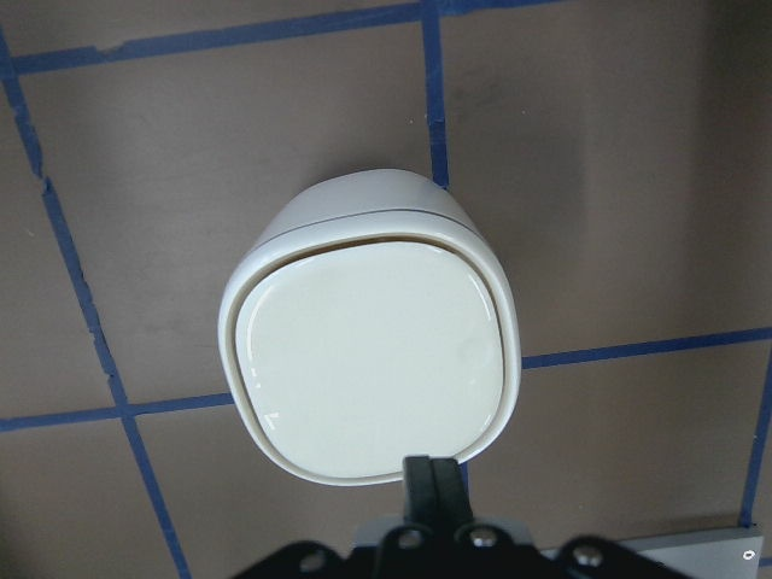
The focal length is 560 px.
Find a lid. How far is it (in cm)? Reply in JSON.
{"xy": [368, 344], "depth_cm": 23.6}
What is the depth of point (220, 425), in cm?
41.6
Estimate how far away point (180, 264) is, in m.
0.36
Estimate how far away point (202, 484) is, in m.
0.44
